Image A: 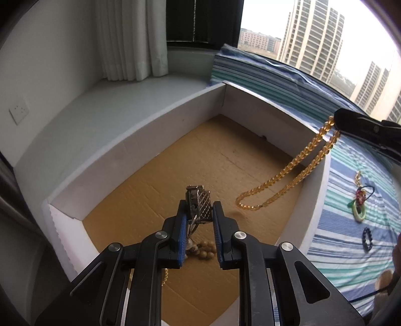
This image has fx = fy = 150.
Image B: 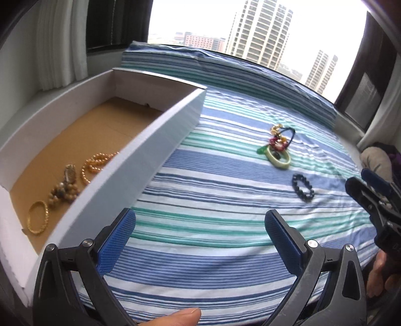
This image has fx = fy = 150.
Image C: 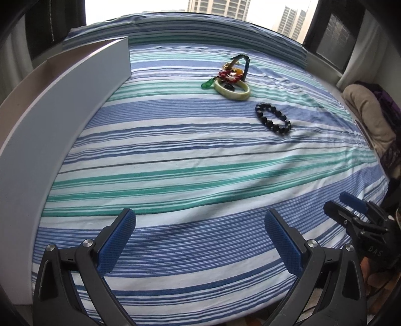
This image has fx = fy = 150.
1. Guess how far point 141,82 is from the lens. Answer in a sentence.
In this image, the depth of point 141,82 is roughly 274 millimetres.
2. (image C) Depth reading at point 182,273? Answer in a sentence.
The picture puts point 182,273 at a depth of 122 millimetres.
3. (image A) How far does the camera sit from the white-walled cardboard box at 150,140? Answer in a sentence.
In camera coordinates, the white-walled cardboard box at 150,140 has a depth of 284 millimetres.
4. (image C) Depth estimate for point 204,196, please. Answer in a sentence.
The depth of point 204,196 is 167 millimetres.
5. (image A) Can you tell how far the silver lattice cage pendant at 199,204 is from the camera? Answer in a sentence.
The camera sees the silver lattice cage pendant at 199,204 at a depth of 113 millimetres.
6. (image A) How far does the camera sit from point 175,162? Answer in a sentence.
The range from the camera to point 175,162 is 321 millimetres.
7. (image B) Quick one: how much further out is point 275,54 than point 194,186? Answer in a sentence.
From the viewpoint, point 275,54 is farther than point 194,186 by approximately 338 millimetres.
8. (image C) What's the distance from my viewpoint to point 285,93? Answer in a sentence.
Point 285,93 lies at roughly 329 millimetres from the camera.
